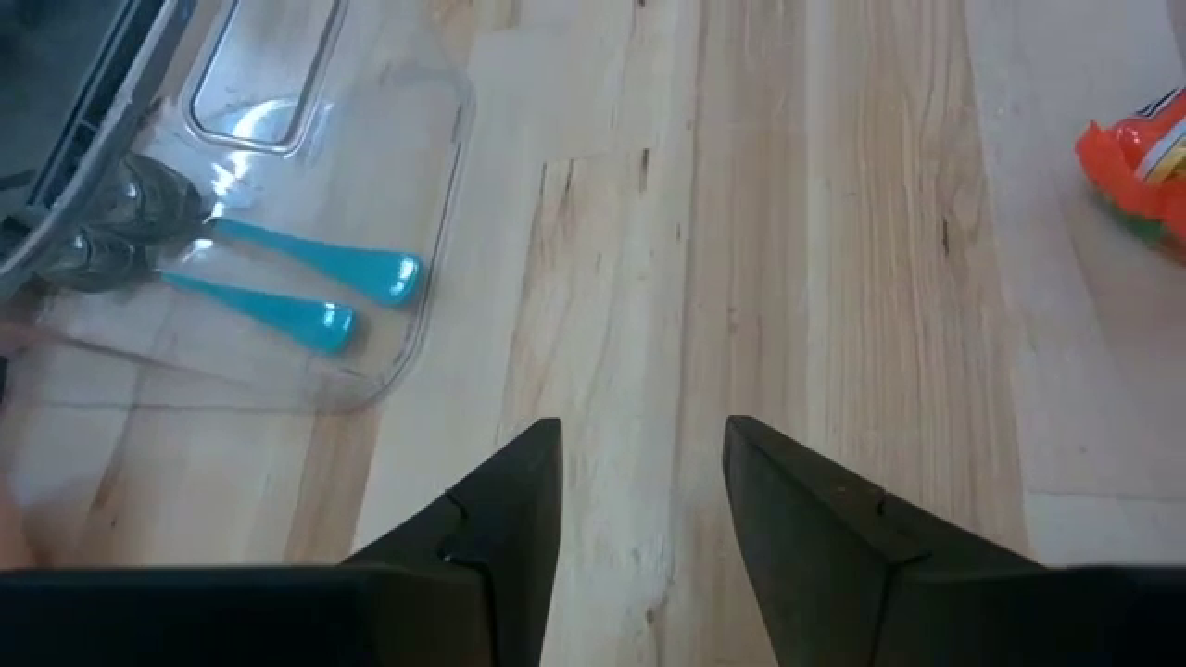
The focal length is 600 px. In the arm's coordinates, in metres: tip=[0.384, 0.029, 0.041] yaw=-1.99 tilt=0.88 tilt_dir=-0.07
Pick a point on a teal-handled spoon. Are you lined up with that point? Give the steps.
Teal-handled spoon: pixel (380, 275)
Going straight down, the gripper lands at: (712, 495)
Offset right in the image ~ -0.105 m
Offset up in the image ~ 0.080 m
Image right, in the arm's axes = (cos(yaw), sin(yaw)) = (cos(-1.99), sin(-1.99)) = (-0.407, -0.913)
Image up, in the arm's axes = (-sin(yaw), cos(yaw)) = (0.913, -0.407)
Move = offset right * image right + offset up * image up = -0.105 * (-0.407, -0.913) + 0.080 * (0.913, -0.407) = (0.116, 0.063) m
New position = tip + move = (0.384, 0.029) + (0.116, 0.063) = (0.500, 0.092) m
Length of the move = sqrt(0.116**2 + 0.063**2) = 0.132 m
Lined up (within 0.02 m)? 0.132 >= 0.02, so no
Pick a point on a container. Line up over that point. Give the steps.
Container: pixel (215, 271)
Going straight down, the gripper lands at: (712, 495)
Offset right in the image ~ -0.198 m
Offset up in the image ~ 0.106 m
Image right, in the arm's axes = (cos(yaw), sin(yaw)) = (cos(-1.99), sin(-1.99)) = (-0.407, -0.913)
Image up, in the arm's axes = (-sin(yaw), cos(yaw)) = (0.913, -0.407)
Move = offset right * image right + offset up * image up = -0.198 * (-0.407, -0.913) + 0.106 * (0.913, -0.407) = (0.177, 0.138) m
New position = tip + move = (0.384, 0.029) + (0.177, 0.138) = (0.561, 0.167) m
Length of the move = sqrt(0.177**2 + 0.138**2) = 0.224 m
Already lined up (within 0.02 m)? 0.224 >= 0.02, so no
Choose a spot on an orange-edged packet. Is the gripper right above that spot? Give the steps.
Orange-edged packet: pixel (1135, 151)
Going straight down, the gripper lands at: (712, 495)
Offset right in the image ~ 0.102 m
Offset up in the image ~ 0.061 m
Image right, in the arm's axes = (cos(yaw), sin(yaw)) = (cos(-1.99), sin(-1.99)) = (-0.407, -0.913)
Image up, in the arm's axes = (-sin(yaw), cos(yaw)) = (0.913, -0.407)
Move = offset right * image right + offset up * image up = 0.102 * (-0.407, -0.913) + 0.061 * (0.913, -0.407) = (0.014, -0.118) m
New position = tip + move = (0.384, 0.029) + (0.014, -0.118) = (0.398, -0.089) m
Length of the move = sqrt(0.014**2 + (-0.118)**2) = 0.119 m
Lined up (within 0.02 m)? 0.119 >= 0.02, so no
